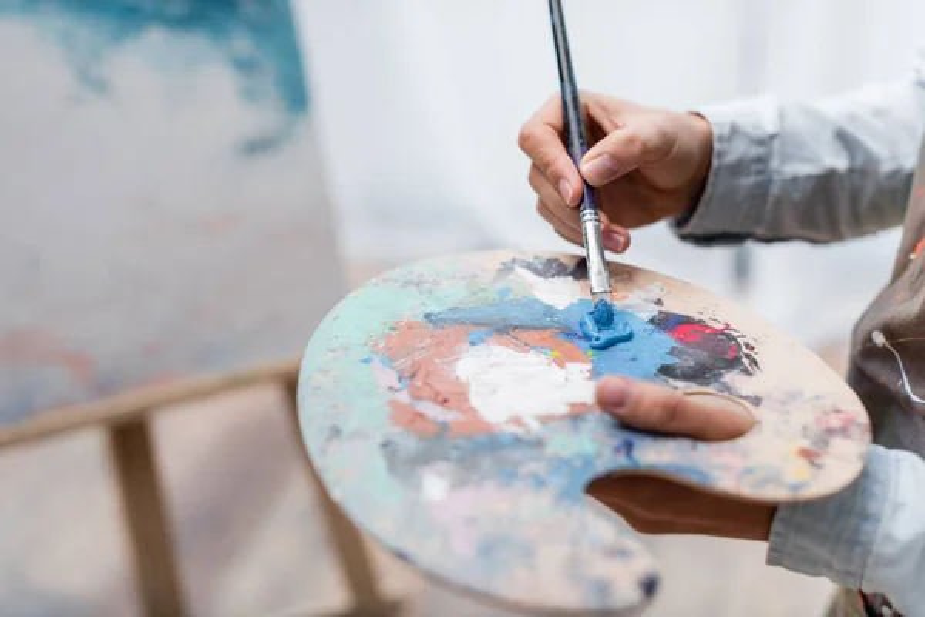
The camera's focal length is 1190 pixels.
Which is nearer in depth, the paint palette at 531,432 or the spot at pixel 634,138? The paint palette at 531,432.
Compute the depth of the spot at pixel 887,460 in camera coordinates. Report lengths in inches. 28.8 inches.
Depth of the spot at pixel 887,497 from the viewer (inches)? 28.5 inches.
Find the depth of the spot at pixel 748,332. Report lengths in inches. 31.9 inches.
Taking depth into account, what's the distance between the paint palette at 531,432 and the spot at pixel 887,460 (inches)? 8.8 inches.
